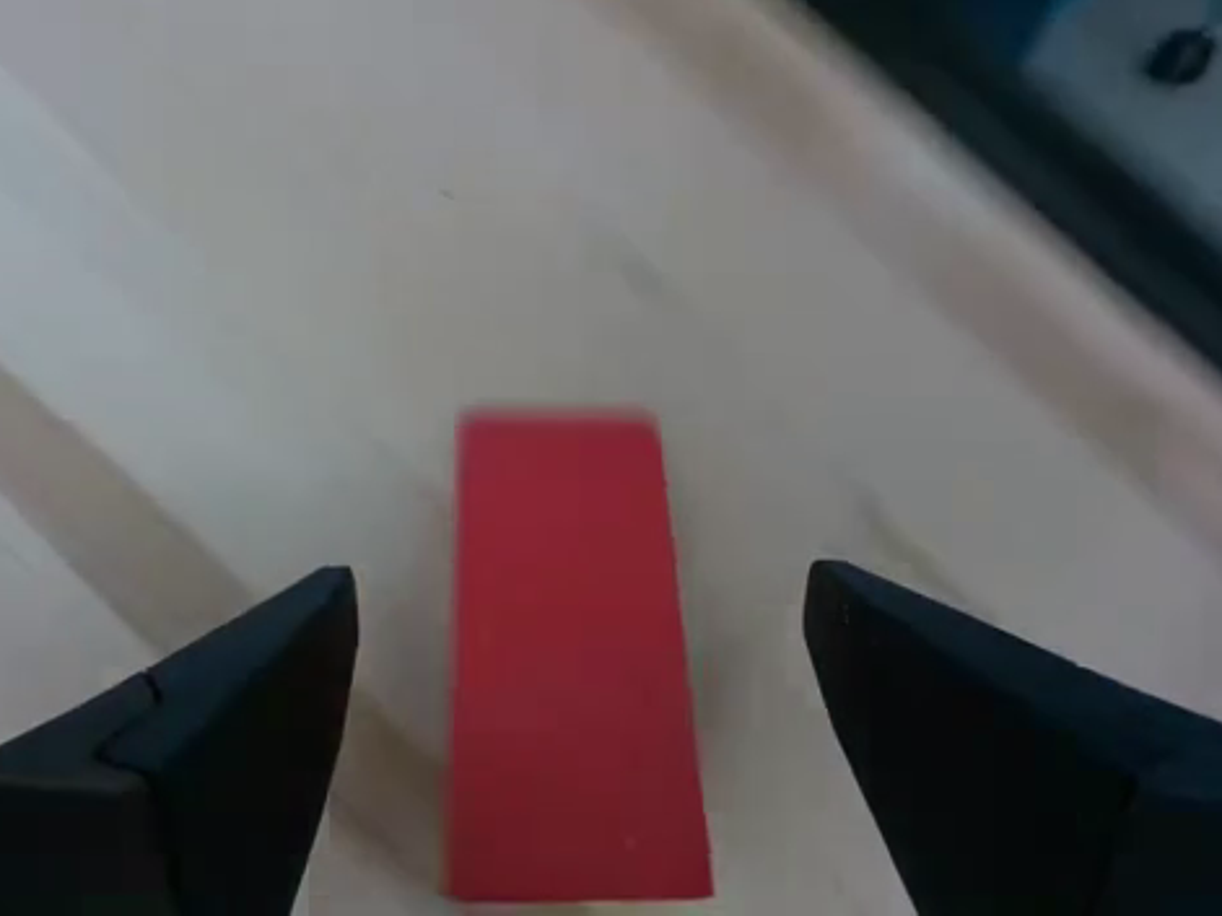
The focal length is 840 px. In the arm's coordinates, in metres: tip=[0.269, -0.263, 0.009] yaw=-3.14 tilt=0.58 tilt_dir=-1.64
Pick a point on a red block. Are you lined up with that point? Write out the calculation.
Red block: at (579, 826)
Where the gripper would land: (581, 604)
Error right in the image ≈ -0.001 m
Error up in the image ≈ -0.026 m
Image right, in the arm's axes = (cos(yaw), sin(yaw)) = (cos(-3.14), sin(-3.14)) = (-1.000, -0.002)
Image up, in the arm's axes = (-sin(yaw), cos(yaw)) = (0.002, -1.000)
Move = error right × image right + error up × image up = -0.001 × (-1.000, -0.002) + (-0.026) × (0.002, -1.000) = (0.001, 0.026) m
Target = tip + move = (0.269, -0.263) + (0.001, 0.026) = (0.270, -0.237) m
Length of the move = √(0.001² + 0.026²) = 0.026 m
Lined up (within 0.02 m)? 0.026 ≥ 0.02, so no
